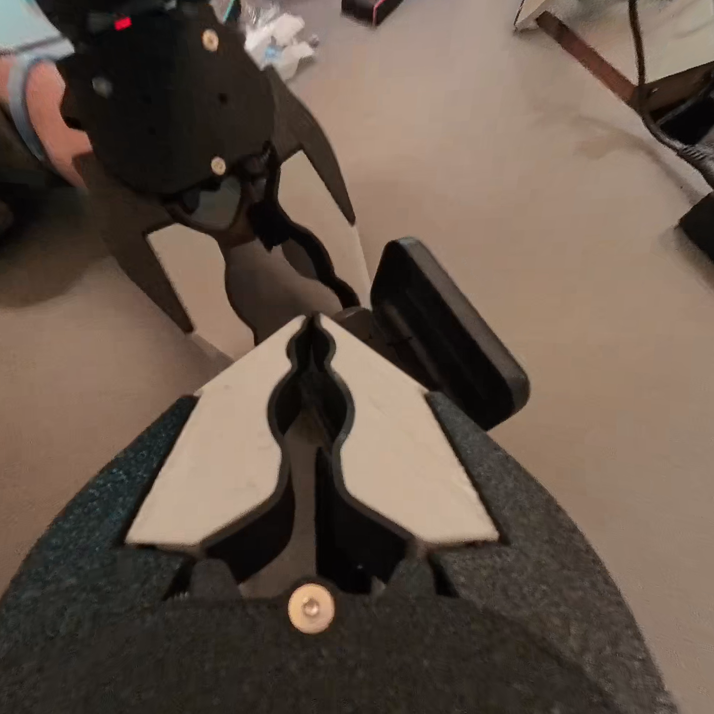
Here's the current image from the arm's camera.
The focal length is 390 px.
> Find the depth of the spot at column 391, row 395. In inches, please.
I'd say 3.8 in.
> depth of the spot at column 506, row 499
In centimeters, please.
About 7.3 cm from the camera.
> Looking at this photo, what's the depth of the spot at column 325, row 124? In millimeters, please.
The camera is 299 mm from the spot at column 325, row 124.
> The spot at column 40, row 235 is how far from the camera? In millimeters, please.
Approximately 246 mm.
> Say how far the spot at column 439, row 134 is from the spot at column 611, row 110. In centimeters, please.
I get 13.0 cm.
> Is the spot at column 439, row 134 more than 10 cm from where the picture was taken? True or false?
true
